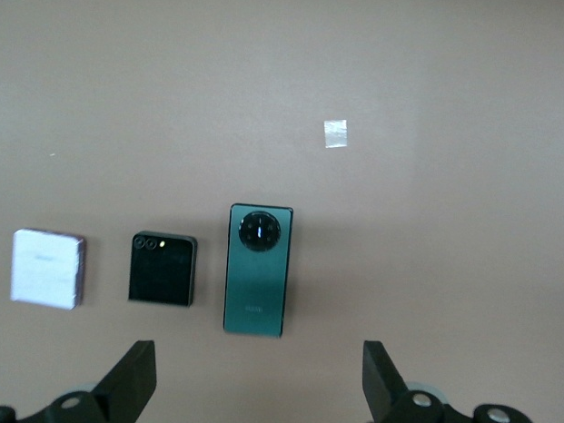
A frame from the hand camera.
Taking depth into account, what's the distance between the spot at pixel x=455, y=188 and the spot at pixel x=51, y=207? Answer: Looks like 18.7 inches.
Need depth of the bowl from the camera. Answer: This image doesn't seem to have a bowl in it.
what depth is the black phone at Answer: About 16.1 inches.
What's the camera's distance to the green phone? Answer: Maybe 15.7 inches.
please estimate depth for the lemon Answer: I can't find the lemon in this picture.
